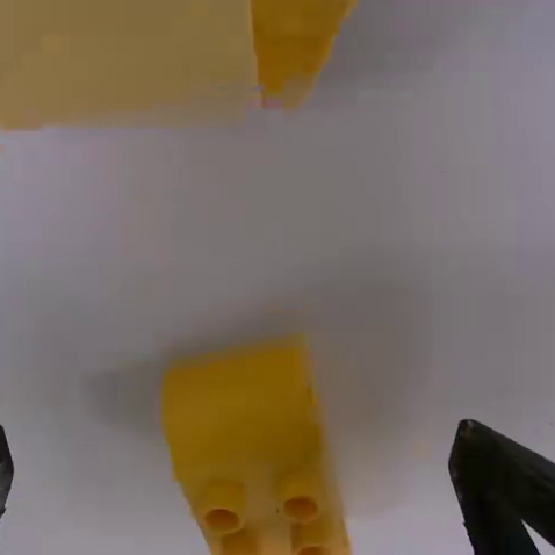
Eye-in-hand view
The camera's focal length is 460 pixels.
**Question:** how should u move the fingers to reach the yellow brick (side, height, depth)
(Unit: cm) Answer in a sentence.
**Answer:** The end effector reaches the yellow brick with its fingertips after moving 0.2 centimetres right, 1.1 centimetres up and 0.3 centimetres back.

